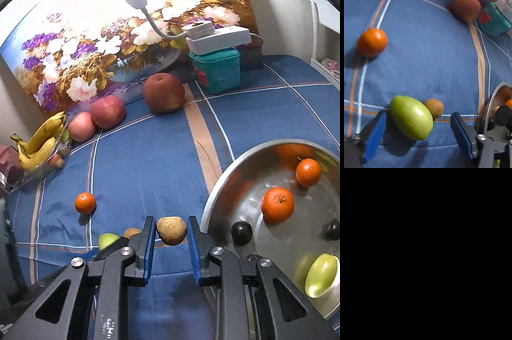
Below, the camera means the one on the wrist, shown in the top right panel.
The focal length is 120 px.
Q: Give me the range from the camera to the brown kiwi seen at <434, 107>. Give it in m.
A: 0.136 metres
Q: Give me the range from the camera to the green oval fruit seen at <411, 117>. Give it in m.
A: 0.108 metres
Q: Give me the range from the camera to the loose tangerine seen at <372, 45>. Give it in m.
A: 0.116 metres
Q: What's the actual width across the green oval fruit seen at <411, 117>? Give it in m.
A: 0.036 metres
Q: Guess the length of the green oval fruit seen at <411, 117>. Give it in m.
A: 0.054 metres
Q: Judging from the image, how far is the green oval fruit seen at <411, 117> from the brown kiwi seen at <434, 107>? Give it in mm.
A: 38 millimetres
